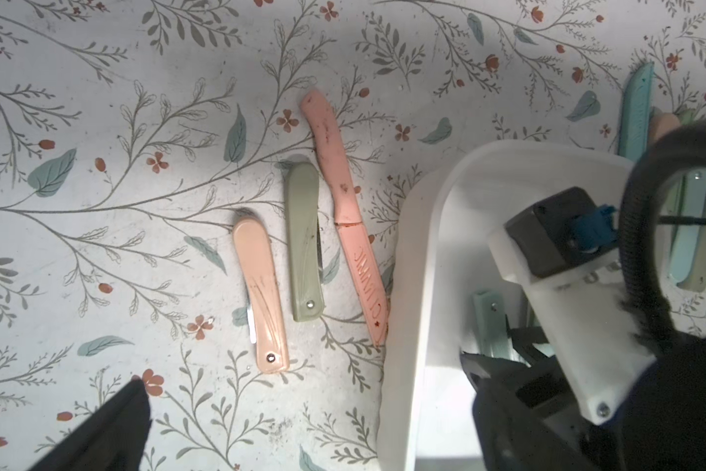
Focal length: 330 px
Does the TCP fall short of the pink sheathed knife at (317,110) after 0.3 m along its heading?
no
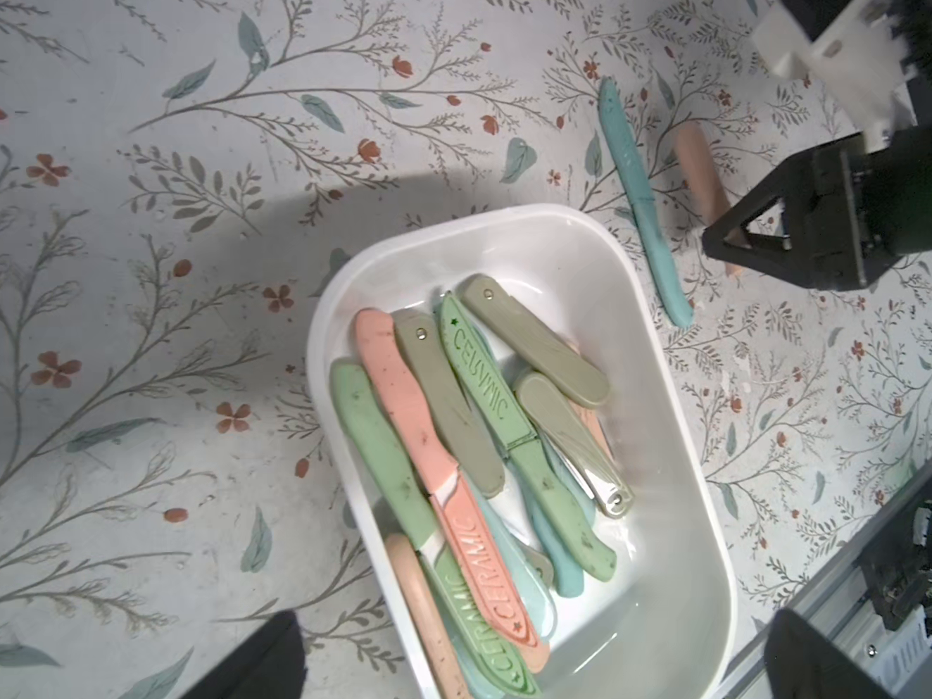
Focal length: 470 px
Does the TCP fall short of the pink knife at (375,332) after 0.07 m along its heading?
yes
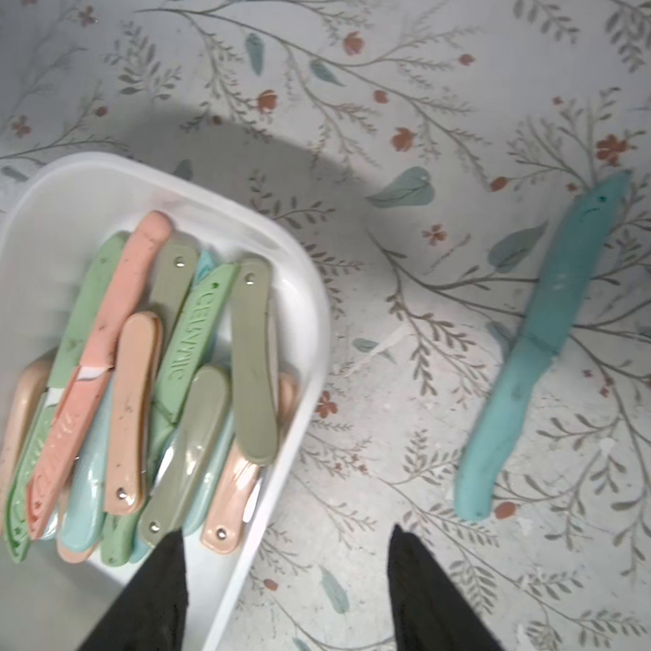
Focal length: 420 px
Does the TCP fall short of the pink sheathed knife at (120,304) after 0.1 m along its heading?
yes
